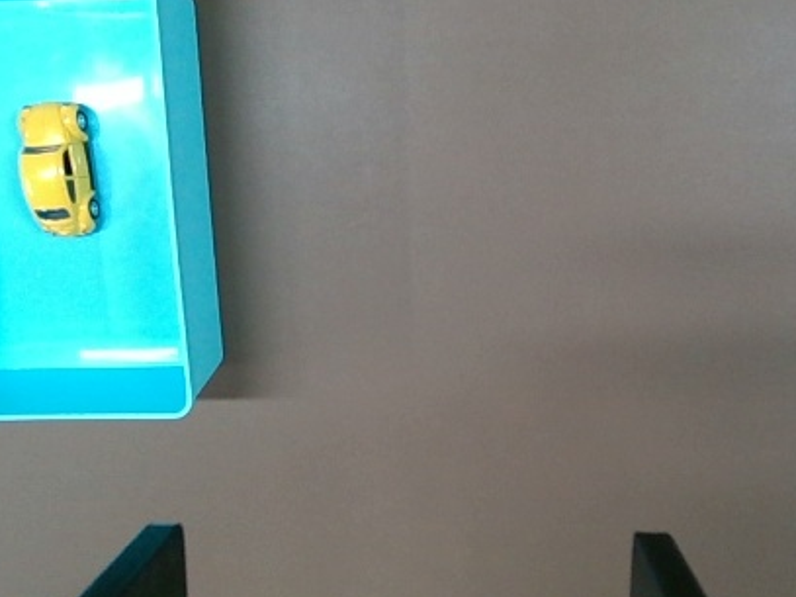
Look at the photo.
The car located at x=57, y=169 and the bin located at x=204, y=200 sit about 10.8 centimeters from each other.
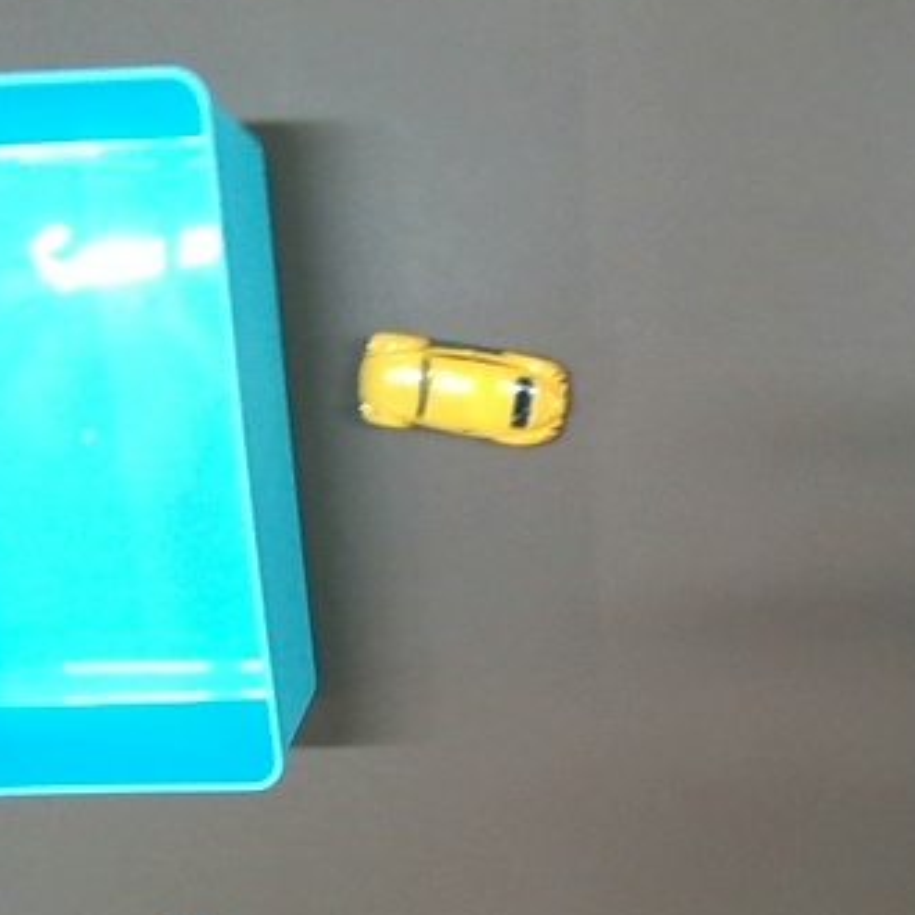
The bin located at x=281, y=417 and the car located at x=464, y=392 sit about 9.7 centimeters from each other.
